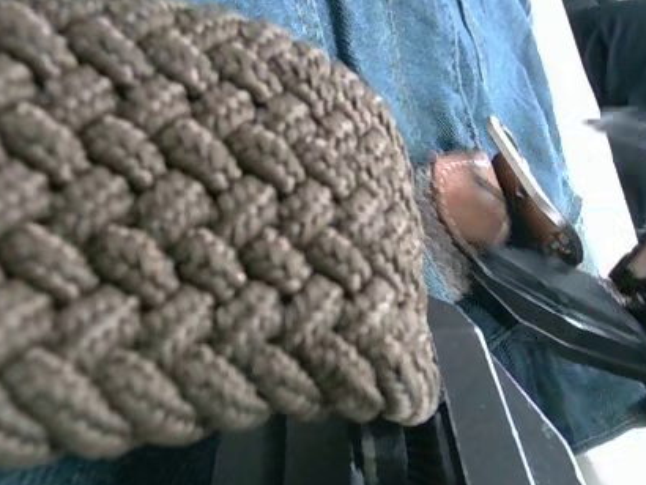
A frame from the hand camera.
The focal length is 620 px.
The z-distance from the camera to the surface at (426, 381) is 6.1 cm.
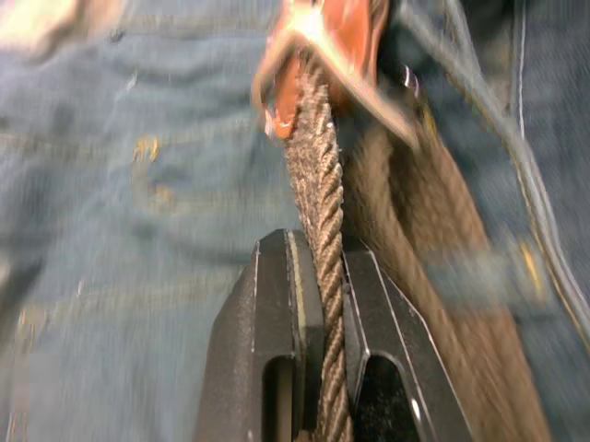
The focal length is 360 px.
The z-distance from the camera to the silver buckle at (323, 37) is 9.1 cm.
